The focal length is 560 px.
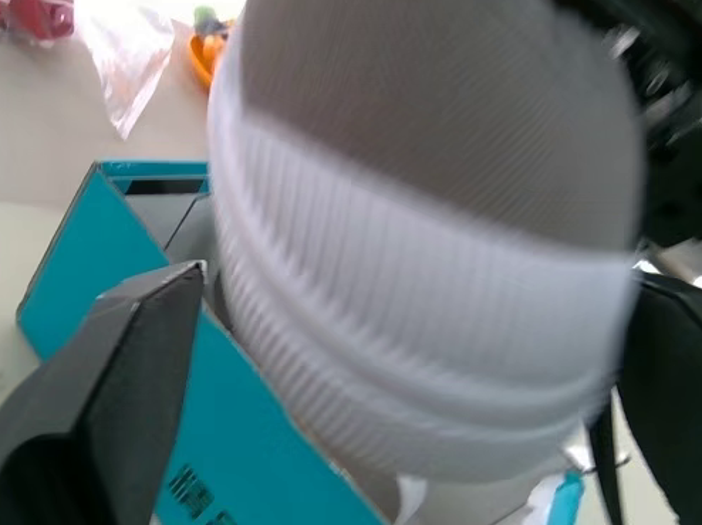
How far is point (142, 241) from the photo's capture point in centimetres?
19.8

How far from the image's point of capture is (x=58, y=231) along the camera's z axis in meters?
0.221

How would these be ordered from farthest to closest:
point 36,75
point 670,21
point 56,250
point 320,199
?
point 36,75, point 56,250, point 670,21, point 320,199

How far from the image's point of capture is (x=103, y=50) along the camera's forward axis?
1.297 feet

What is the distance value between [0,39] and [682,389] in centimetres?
47.5

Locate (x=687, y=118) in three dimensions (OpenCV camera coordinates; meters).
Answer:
(0.063, -0.027, 0.104)

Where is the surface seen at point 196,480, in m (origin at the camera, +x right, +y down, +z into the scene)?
(-0.057, 0.081, 0.207)

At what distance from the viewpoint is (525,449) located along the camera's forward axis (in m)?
0.087

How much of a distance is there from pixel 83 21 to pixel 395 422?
41.8 centimetres

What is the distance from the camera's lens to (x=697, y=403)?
0.074 m

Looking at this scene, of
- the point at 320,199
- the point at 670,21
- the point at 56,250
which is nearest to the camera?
the point at 320,199

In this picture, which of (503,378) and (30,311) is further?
(30,311)

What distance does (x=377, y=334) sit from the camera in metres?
0.077

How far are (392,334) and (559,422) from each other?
0.032 metres

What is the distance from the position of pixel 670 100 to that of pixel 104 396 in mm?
109

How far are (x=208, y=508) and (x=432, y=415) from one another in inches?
6.24

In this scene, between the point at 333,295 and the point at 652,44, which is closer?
the point at 333,295

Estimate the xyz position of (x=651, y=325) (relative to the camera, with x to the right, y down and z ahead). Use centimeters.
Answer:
(4.4, 0.9, 8.2)

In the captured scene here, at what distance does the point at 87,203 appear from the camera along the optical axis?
209 millimetres

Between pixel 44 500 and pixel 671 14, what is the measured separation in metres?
0.121

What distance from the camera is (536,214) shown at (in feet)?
0.260

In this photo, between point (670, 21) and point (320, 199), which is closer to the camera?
point (320, 199)

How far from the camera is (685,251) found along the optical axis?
0.479ft
